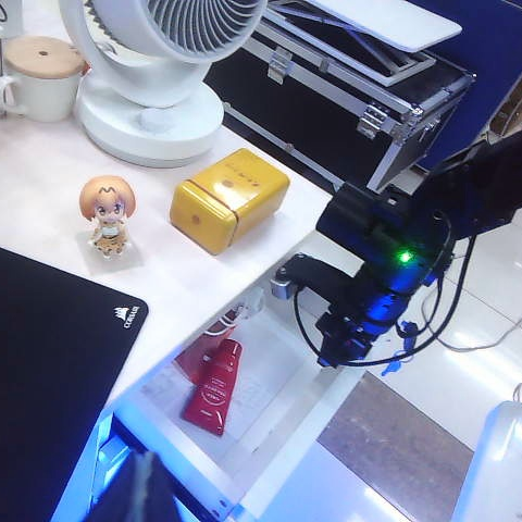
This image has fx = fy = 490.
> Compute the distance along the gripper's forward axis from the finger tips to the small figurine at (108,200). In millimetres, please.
Approx. 384 millimetres
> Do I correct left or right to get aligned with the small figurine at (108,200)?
Left
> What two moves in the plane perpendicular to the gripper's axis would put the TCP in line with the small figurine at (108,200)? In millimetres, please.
75 millimetres left, 101 millimetres down
